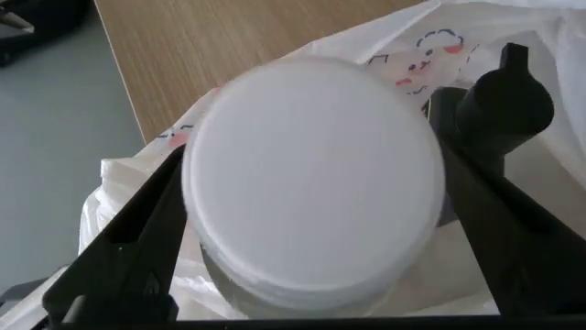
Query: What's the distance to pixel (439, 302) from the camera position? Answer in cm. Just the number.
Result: 18.6
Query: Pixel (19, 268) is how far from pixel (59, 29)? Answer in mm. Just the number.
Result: 833
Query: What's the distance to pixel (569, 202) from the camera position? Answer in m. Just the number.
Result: 0.186
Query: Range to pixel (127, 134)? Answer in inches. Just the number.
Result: 40.1
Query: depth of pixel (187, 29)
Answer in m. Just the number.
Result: 0.299
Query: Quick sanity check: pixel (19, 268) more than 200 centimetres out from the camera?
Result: no
